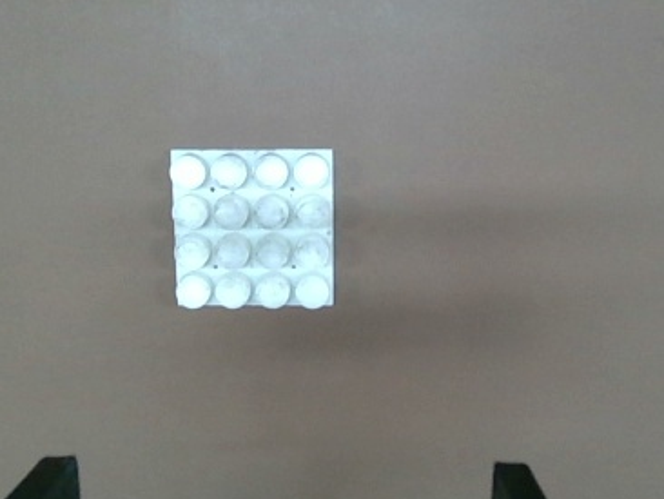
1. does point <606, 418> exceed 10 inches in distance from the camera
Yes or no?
yes
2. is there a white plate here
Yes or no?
yes
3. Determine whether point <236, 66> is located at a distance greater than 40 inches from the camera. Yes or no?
no
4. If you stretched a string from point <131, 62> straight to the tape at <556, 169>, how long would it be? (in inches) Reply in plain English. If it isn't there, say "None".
None
